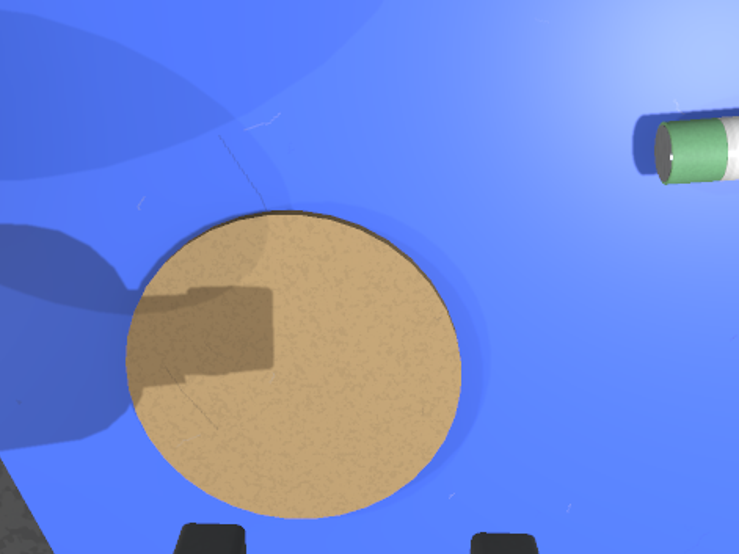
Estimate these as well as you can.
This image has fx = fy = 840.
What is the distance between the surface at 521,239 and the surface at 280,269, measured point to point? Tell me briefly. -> Around 0.060 meters, point to point.
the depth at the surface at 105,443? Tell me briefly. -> About 0.231 meters from the camera.
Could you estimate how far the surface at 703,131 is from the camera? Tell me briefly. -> It's 0.184 meters away.
